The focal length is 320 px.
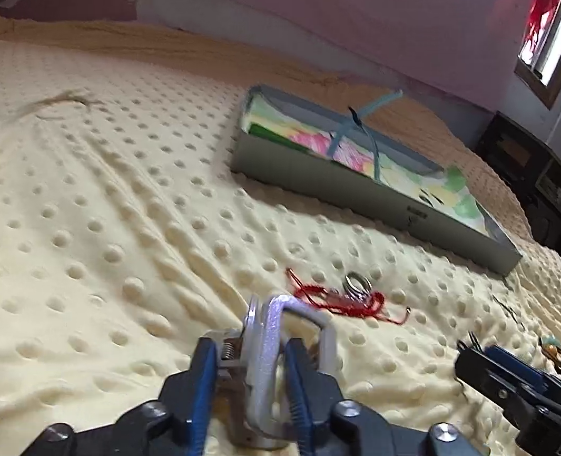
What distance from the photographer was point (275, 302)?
0.12 meters

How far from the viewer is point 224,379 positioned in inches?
4.20

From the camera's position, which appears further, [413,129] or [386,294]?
[413,129]

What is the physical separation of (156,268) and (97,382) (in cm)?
7.1

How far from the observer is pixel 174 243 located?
0.17m

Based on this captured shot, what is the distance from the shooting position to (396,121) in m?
0.80

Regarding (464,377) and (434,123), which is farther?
(434,123)

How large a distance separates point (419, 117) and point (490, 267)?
2.210 feet

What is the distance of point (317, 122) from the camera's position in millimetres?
461

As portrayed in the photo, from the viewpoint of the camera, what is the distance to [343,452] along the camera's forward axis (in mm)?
64

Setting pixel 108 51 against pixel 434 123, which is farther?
pixel 434 123

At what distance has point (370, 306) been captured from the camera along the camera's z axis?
0.613 ft

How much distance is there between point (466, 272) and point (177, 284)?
249 millimetres

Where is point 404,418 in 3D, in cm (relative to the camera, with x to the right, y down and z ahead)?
(6.2, 8.9, 12.8)

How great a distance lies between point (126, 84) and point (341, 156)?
276mm

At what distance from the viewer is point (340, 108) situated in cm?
86.4

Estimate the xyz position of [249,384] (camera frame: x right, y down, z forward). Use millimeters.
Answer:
(-10, 51, 98)

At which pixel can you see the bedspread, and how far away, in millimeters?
(18, 215), 133 millimeters
